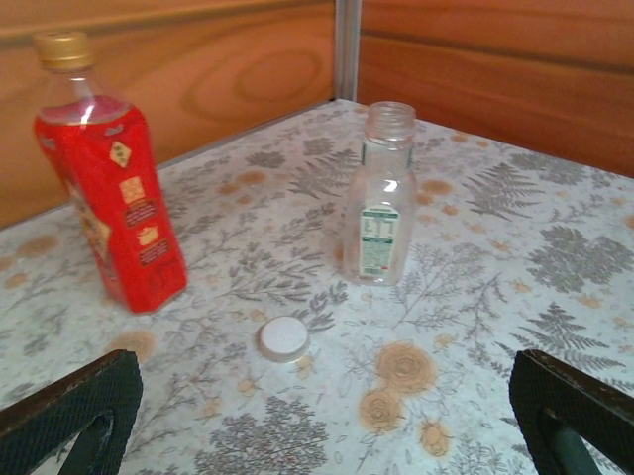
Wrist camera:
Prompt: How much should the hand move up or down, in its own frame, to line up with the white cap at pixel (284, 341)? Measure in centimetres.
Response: For the arm to point straight at the white cap at pixel (284, 341), its up/down shift in the gripper's frame is 13.8 cm down.

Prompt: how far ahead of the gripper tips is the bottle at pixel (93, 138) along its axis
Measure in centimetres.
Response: Projected onto the approach axis, the distance from the fingertips to the bottle at pixel (93, 138) comes to 17.7 cm.

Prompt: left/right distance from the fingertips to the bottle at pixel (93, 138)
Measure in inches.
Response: The left/right gap between the gripper fingers and the bottle at pixel (93, 138) measures 5.8 in left.

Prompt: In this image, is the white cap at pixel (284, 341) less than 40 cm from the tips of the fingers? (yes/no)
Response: yes

